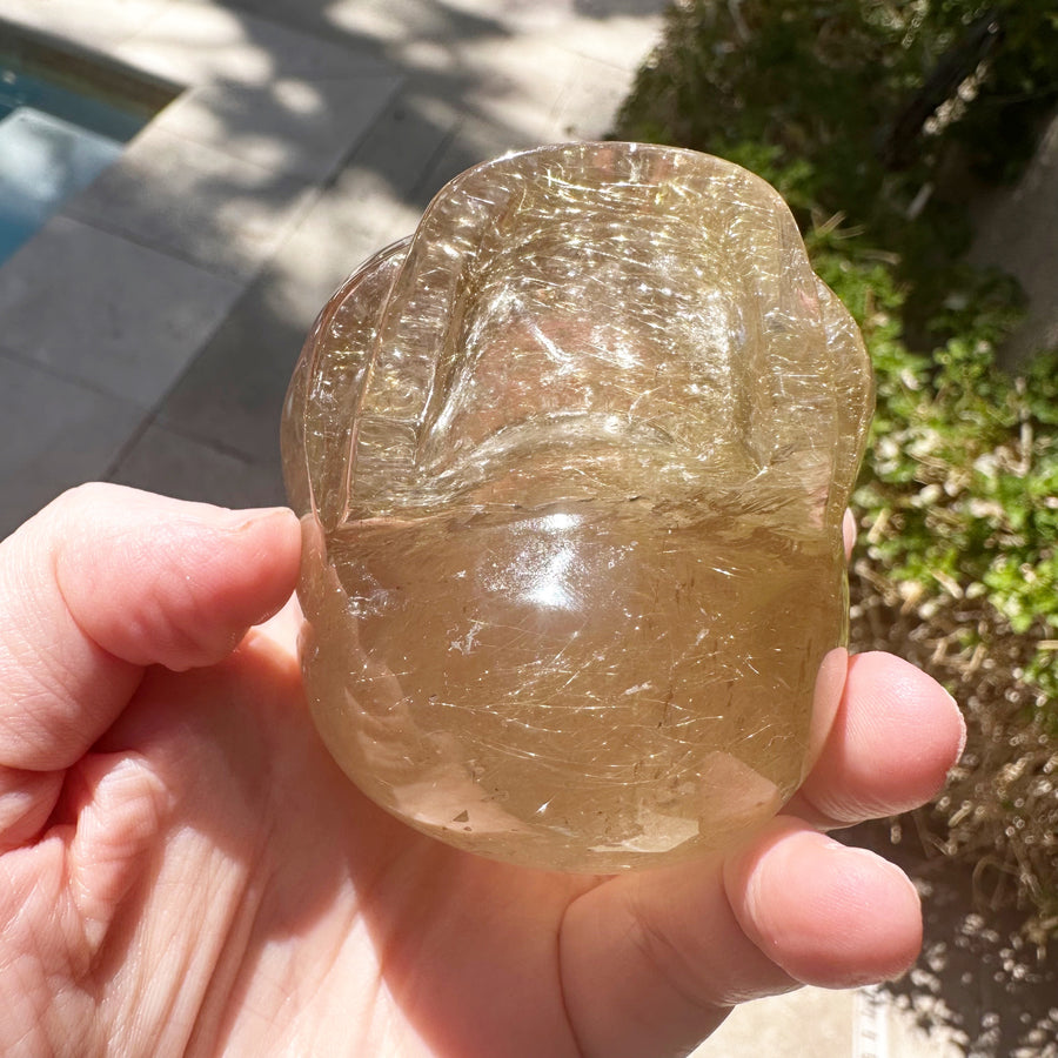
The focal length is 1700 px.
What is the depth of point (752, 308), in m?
0.180
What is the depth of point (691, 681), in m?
0.159
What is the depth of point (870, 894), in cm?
16.6
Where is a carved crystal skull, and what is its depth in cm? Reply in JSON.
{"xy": [577, 508], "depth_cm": 16.3}
